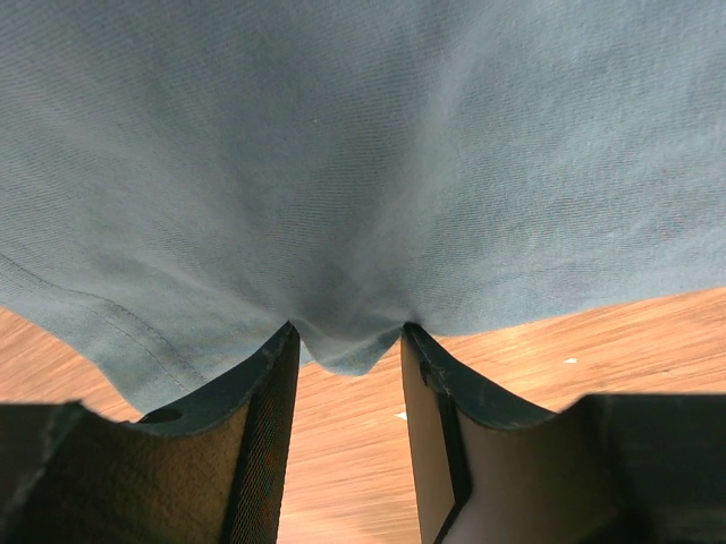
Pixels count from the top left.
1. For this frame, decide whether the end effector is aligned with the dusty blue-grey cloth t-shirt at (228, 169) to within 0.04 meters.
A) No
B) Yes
A
